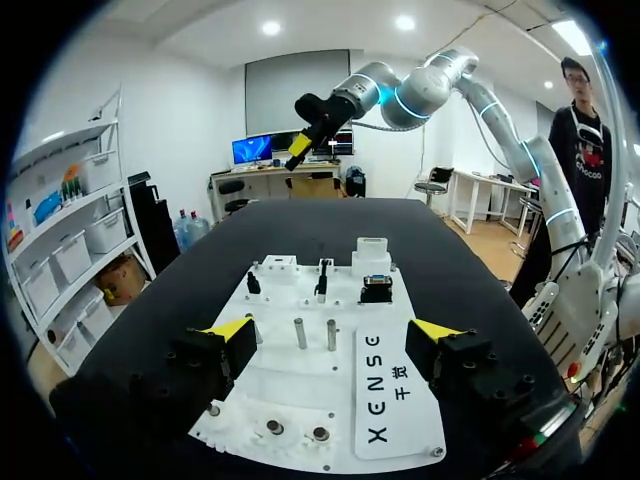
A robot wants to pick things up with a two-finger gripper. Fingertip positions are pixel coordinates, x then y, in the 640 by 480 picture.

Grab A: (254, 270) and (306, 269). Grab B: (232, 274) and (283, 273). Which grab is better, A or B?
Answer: A

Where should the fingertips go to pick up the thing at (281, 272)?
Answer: [[256, 269], [305, 270]]

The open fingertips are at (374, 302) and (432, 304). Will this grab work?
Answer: No

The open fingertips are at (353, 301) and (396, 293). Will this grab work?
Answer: Yes

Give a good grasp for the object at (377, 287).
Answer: [[351, 287], [402, 306]]

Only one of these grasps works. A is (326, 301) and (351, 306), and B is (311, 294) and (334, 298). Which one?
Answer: B

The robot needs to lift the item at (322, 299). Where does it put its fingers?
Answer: [[311, 294], [335, 299]]

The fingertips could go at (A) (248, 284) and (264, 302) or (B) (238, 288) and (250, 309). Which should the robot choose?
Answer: A

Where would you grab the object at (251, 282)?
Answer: [[235, 293], [277, 293]]

